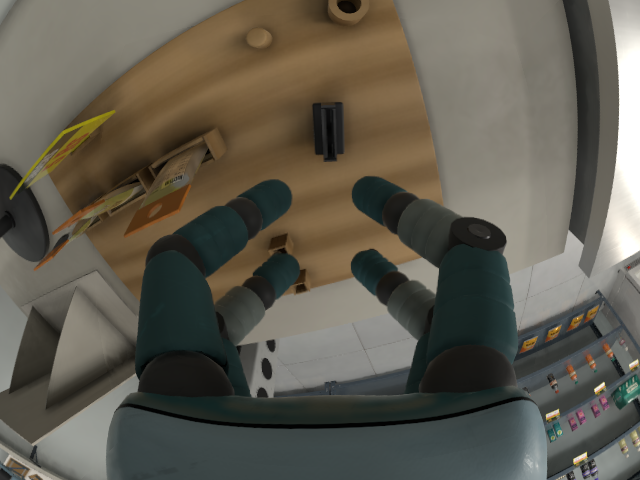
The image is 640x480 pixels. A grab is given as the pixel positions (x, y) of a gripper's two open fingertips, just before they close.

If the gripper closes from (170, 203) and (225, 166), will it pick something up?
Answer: No

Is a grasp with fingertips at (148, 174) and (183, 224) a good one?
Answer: Yes

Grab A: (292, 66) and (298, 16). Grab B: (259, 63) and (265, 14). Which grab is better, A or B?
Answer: B

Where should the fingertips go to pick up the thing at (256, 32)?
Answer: [[251, 59], [273, 19]]

